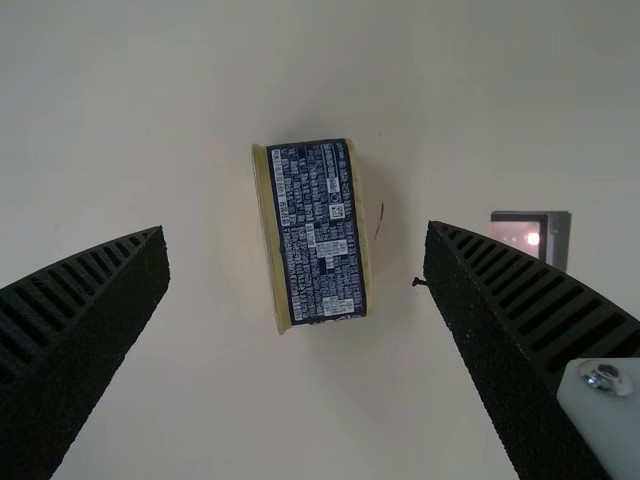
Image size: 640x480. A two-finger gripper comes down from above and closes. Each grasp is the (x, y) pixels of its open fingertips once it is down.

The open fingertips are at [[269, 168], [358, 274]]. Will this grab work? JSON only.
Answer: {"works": false, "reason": "too_narrow"}

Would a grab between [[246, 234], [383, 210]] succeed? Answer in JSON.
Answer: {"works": true}

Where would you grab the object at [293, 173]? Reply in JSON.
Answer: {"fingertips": [[251, 240], [380, 223]]}

